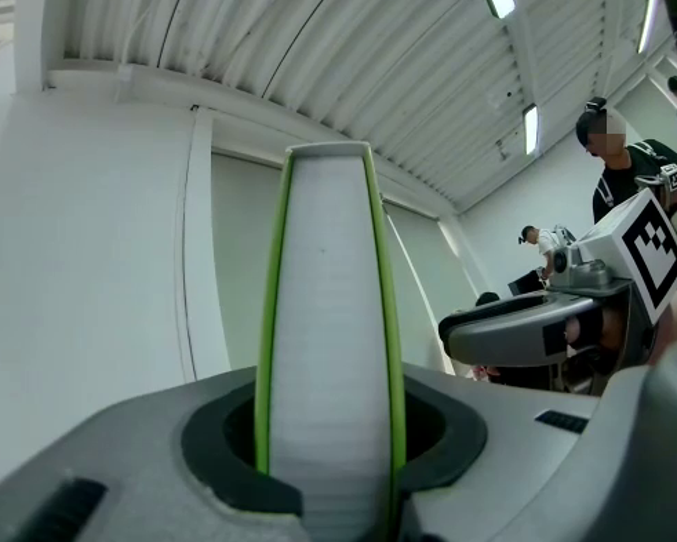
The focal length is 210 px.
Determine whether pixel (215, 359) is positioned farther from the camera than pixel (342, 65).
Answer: nope
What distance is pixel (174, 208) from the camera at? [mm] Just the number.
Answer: 597
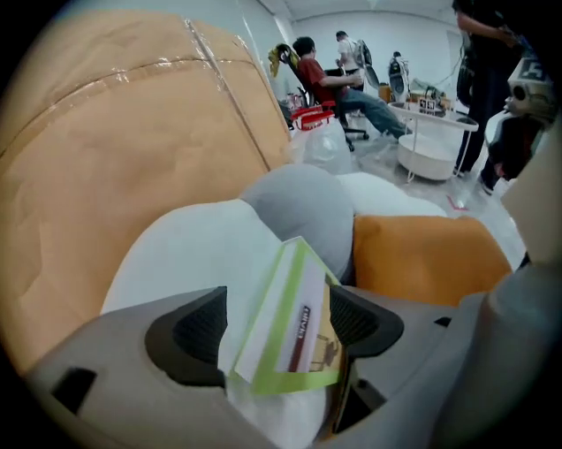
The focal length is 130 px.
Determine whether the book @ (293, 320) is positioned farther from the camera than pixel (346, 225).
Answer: nope
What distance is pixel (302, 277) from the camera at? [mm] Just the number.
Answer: 143
